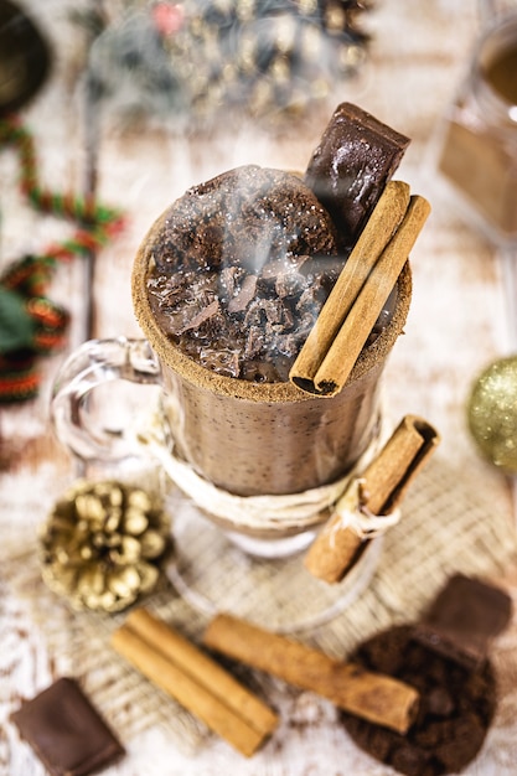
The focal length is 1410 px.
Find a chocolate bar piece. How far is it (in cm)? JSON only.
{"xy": [353, 166], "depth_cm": 40.7}
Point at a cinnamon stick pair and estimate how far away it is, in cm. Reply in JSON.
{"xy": [361, 293], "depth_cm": 40.0}
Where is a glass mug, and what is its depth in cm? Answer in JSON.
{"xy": [229, 417], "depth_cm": 41.6}
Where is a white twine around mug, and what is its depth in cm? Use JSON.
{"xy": [268, 503], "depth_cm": 45.5}
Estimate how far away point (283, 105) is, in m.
0.624
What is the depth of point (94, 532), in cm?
50.6
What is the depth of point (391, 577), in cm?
52.3
